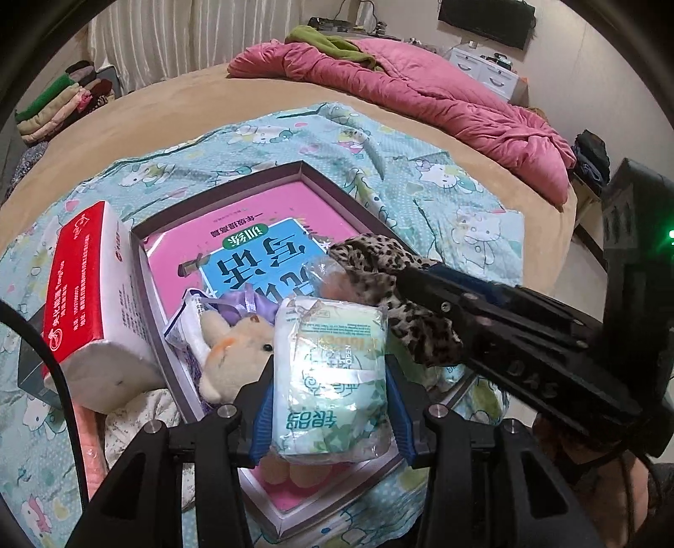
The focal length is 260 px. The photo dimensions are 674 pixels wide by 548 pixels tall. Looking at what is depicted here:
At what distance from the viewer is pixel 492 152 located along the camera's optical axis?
46.8 cm

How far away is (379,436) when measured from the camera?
0.319ft

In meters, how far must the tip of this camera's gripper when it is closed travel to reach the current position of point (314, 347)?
0.03

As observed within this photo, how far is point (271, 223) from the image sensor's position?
26.1 cm

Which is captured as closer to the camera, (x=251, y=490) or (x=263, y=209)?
(x=251, y=490)

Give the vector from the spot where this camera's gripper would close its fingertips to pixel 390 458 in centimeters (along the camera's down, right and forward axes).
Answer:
(7.1, 3.7, 1.1)

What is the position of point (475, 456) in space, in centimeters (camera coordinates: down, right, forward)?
(5.1, 4.4, 6.1)

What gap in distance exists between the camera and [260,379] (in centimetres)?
9.5

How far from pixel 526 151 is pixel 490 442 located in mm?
653

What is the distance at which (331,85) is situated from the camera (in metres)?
0.62

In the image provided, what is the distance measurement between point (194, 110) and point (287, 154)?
41.1 cm

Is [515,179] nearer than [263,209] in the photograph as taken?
No

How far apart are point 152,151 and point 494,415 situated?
2.134ft

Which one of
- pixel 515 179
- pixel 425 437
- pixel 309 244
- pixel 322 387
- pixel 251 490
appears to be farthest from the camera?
pixel 515 179

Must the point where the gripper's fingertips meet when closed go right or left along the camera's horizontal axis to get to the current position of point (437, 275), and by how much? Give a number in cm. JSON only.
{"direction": "right", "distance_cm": 5.4}

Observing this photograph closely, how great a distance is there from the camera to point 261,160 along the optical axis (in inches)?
13.41

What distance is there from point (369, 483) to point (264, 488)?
6.8 cm

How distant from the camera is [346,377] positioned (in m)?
0.10

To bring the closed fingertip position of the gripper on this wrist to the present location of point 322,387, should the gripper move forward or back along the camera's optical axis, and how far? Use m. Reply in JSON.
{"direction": "back", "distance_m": 0.036}

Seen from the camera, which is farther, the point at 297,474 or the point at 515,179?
the point at 515,179

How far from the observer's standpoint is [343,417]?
91 mm

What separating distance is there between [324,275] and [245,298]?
5.9 centimetres

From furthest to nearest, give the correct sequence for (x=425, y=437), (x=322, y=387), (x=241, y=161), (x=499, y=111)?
(x=499, y=111) > (x=241, y=161) > (x=322, y=387) > (x=425, y=437)

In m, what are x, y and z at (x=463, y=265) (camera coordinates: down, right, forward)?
(-0.033, 0.144, 0.264)

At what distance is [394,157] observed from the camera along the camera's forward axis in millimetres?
339

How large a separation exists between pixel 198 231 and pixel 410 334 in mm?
232

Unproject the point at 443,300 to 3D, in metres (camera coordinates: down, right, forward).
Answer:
(0.003, 0.050, 0.112)
